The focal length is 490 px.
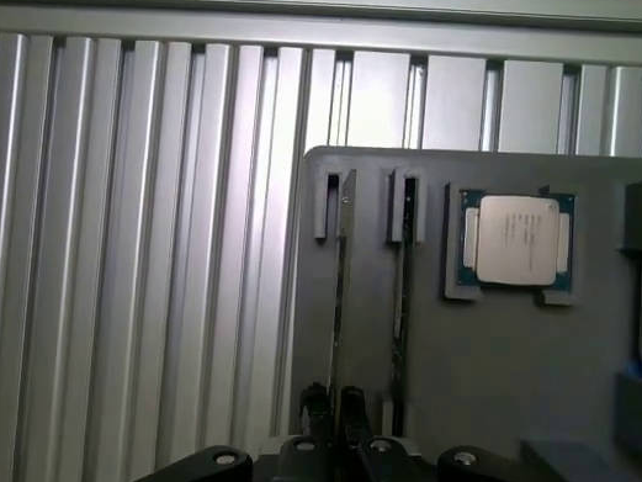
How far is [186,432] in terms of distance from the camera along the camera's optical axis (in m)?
0.25

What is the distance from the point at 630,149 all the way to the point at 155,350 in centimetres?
27.0

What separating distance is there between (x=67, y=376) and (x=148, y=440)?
0.06 metres

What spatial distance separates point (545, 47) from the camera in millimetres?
265

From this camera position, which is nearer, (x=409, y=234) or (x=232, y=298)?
(x=409, y=234)

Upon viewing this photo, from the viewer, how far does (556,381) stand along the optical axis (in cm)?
24.6

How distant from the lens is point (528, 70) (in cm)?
26.3

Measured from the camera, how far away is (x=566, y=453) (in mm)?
228

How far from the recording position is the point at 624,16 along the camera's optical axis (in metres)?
0.26

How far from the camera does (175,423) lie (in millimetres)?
251

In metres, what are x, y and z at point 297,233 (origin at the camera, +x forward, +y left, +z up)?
(0.260, 0.013, 0.004)

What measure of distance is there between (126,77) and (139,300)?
4.93 inches

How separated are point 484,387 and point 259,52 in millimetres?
212

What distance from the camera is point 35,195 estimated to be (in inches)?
10.29

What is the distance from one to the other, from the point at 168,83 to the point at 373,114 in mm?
114

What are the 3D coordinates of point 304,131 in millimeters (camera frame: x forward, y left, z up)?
(264, 9, 59)

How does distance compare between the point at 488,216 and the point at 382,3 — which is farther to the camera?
the point at 382,3

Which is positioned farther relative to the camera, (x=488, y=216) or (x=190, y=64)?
(x=190, y=64)

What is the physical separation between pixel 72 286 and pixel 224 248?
3.45 inches

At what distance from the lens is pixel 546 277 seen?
0.24 m

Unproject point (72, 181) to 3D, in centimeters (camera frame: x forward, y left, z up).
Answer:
(26.2, 13.8, 3.3)
